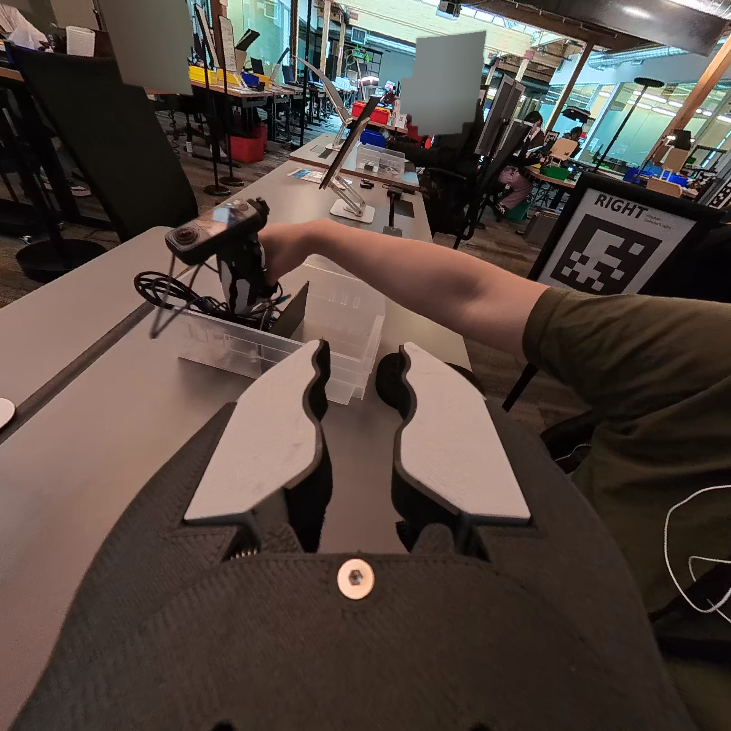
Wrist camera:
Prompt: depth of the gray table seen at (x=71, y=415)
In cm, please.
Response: Approx. 35.7 cm

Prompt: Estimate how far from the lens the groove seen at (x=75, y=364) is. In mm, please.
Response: Approx. 411 mm

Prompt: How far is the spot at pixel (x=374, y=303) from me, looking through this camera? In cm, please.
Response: Approx. 55.1 cm

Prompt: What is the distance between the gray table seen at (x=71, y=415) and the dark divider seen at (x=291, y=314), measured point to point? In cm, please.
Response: Approx. 29.8 cm

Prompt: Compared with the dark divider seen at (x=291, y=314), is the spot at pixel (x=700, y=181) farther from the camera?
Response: Yes

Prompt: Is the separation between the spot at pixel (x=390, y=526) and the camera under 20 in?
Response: Yes

